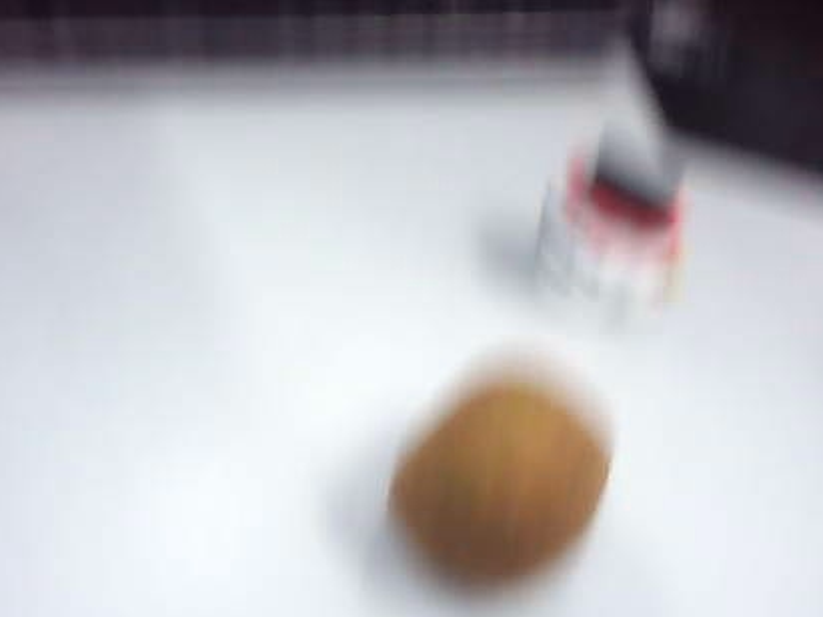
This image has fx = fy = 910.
<question>Ignore everything else; how wide is the kiwi? [meters] Roughly is fine. Tell me briefly.</question>
<answer>Around 0.05 m, I'd say.</answer>
